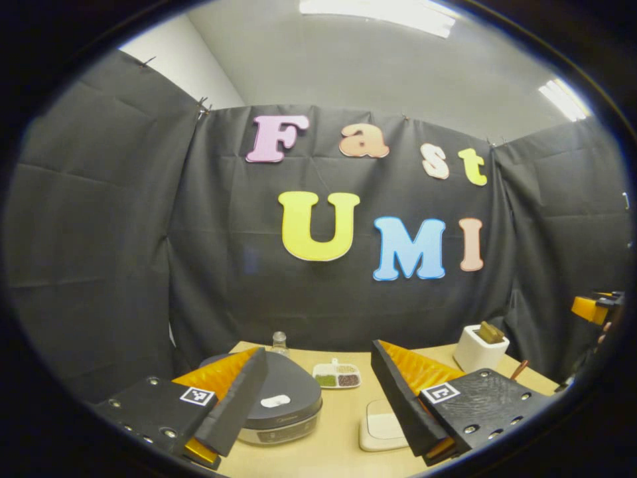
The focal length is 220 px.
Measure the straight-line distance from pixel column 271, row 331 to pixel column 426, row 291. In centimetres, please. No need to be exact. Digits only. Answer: 81
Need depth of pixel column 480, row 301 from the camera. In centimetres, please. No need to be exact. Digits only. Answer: 97
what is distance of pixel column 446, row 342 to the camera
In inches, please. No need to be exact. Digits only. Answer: 37
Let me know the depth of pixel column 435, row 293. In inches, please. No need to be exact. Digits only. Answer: 38
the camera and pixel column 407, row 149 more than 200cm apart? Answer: nope
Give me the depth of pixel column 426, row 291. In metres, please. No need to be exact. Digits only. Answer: 0.95
